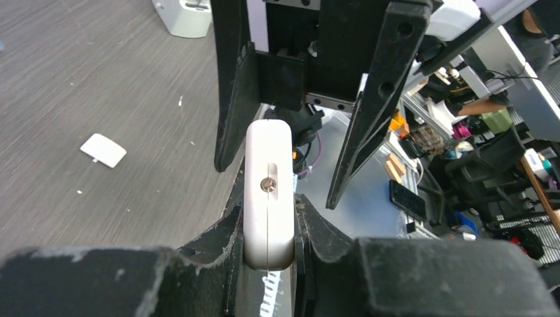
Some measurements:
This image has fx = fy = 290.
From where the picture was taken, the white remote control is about 9.7 cm away.
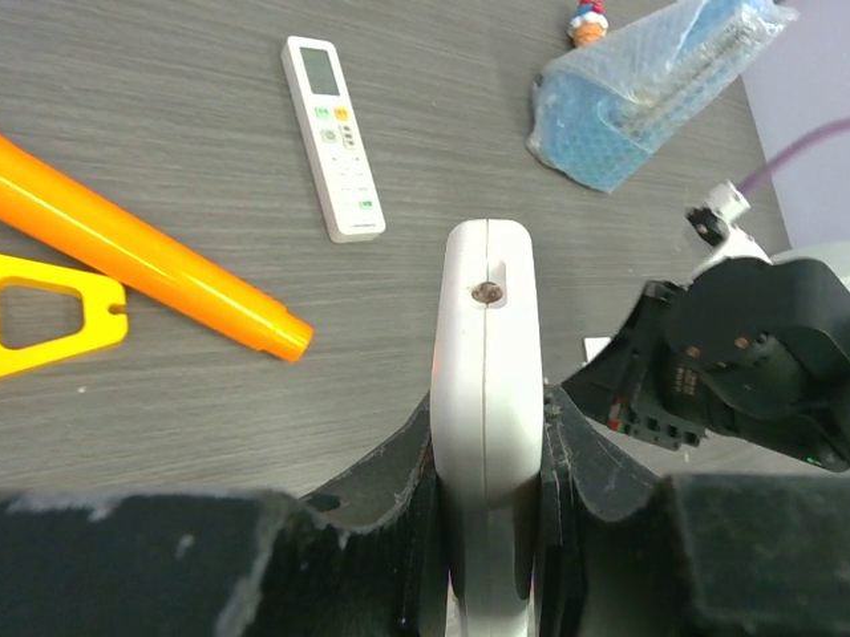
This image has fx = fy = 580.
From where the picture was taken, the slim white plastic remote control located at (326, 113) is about 40.0 cm away.
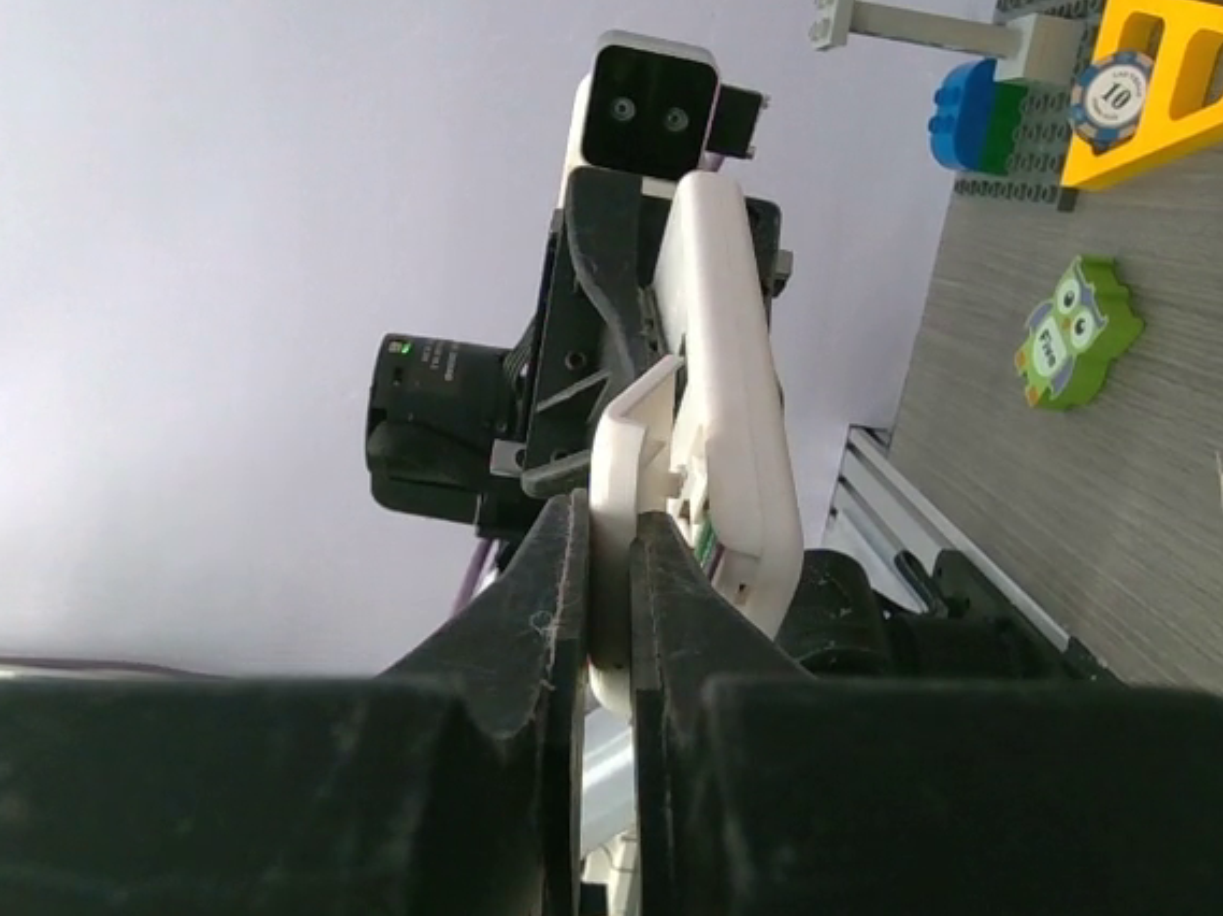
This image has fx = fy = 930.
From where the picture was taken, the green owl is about 43.2 cm away.
